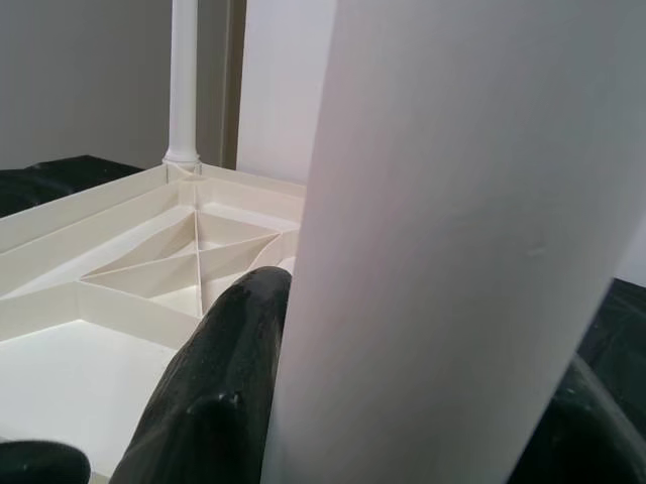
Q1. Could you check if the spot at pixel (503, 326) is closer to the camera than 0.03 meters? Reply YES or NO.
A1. NO.

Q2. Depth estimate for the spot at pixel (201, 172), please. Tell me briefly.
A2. Depth: 0.503 meters.

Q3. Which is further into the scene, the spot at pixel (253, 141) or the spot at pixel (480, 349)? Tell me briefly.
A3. It would be the spot at pixel (253, 141).

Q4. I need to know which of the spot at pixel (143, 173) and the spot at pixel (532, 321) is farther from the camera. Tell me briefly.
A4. Farther: the spot at pixel (143, 173)

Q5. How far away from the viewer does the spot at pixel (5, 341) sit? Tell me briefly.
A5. The camera is 0.241 meters from the spot at pixel (5, 341).

